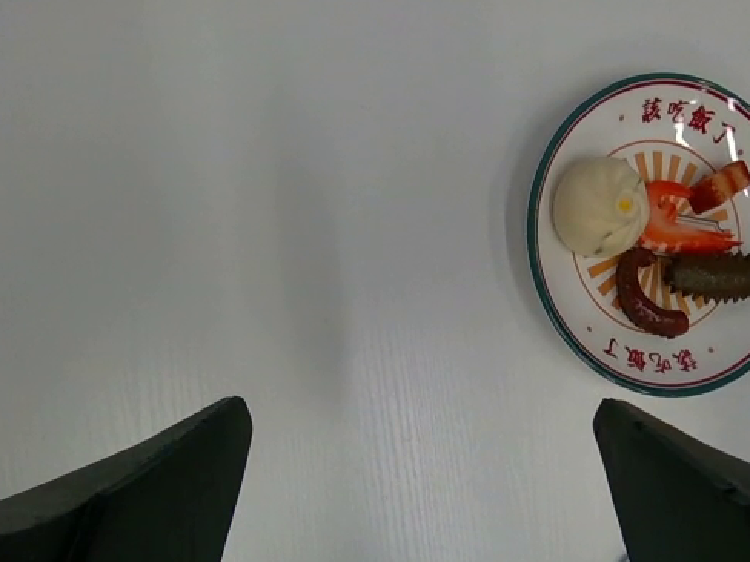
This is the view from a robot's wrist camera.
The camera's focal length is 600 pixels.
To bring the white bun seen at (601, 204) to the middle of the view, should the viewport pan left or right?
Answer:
right
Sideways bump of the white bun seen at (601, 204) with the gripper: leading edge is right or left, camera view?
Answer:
right
